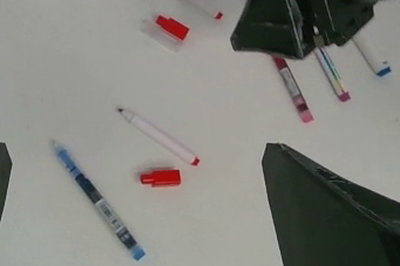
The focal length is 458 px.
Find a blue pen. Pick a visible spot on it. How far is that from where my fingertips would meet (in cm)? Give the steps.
Where the fingertips would meet: pixel (132, 155), depth ≈ 14.9 cm
Blue pen: pixel (98, 203), depth ≈ 38.2 cm
Ahead = object depth - fingertip depth = 38.2 - 14.9 = 23.3 cm
Right of the fingertips ≈ -3.2 cm
Down from the fingertips ≈ 6.9 cm
Distance = sqrt(ahead^2 + right^2 + down^2) = sqrt(23.3^2 + (-3.2)^2 + 6.9^2) = 24.5 cm
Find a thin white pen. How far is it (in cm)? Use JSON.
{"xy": [159, 136], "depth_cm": 41.5}
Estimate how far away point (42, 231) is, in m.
0.37
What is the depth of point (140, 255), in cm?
37.3
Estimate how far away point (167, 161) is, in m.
0.41
